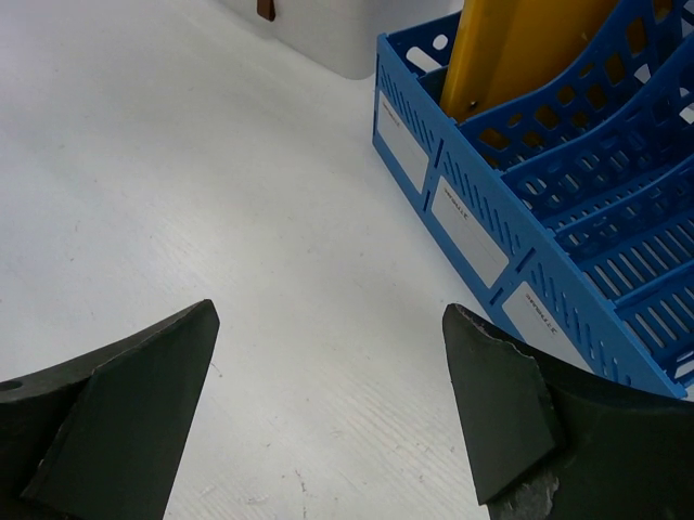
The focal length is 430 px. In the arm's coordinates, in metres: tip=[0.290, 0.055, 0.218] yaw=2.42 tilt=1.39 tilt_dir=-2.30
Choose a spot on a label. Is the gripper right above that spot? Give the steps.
Label: at (463, 228)
Going straight down, the gripper lands at: (334, 414)
Offset right in the image: about 0.100 m
Offset up in the image: about 0.132 m
Image right, in the arm's axes = (cos(yaw), sin(yaw)) = (cos(2.42), sin(2.42)) = (-0.751, 0.661)
Image up, in the arm's axes = (-sin(yaw), cos(yaw)) = (-0.661, -0.751)
Move = offset right * image right + offset up * image up = 0.100 * (-0.751, 0.661) + 0.132 * (-0.661, -0.751) = (-0.162, -0.033) m
New position = tip + move = (0.290, 0.055) + (-0.162, -0.033) = (0.128, 0.022) m
Length of the move = sqrt((-0.162)^2 + (-0.033)^2) = 0.165 m
Lined up (within 0.02 m)? 0.165 >= 0.02, so no
